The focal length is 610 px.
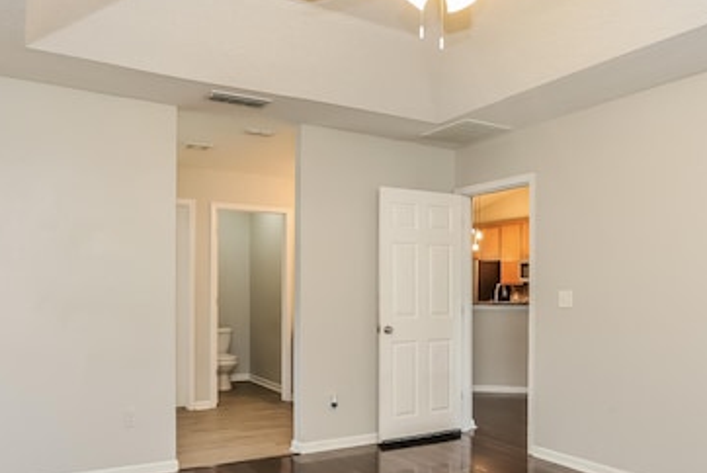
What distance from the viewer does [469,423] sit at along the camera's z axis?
17.5ft

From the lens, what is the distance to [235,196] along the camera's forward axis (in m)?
6.73

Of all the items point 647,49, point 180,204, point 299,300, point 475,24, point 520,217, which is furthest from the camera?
point 520,217

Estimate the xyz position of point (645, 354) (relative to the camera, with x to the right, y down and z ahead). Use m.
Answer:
(1.87, 0.75, 3.74)

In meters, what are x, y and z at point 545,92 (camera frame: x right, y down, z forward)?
(1.25, -0.92, 4.00)

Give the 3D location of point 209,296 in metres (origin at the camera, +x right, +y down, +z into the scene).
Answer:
(-1.50, 0.65, 6.61)

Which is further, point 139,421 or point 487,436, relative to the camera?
point 487,436

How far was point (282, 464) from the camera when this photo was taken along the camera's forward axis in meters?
4.32

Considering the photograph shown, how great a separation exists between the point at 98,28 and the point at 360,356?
2.89 metres

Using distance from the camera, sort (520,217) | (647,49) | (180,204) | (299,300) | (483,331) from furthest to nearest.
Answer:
(520,217), (483,331), (180,204), (299,300), (647,49)

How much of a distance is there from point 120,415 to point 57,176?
1.57 metres

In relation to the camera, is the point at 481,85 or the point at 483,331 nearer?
the point at 481,85

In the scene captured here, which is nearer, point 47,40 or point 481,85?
point 47,40

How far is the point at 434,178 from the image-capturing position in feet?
18.1

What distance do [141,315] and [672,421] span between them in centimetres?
348

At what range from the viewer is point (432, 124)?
4.82 meters

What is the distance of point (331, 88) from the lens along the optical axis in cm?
427

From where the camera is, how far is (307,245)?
4.82 meters

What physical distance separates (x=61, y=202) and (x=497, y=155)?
323 cm

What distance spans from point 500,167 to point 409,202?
0.81 m

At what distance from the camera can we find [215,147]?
5700mm

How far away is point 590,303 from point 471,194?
64.9 inches

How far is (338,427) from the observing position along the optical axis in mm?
4782
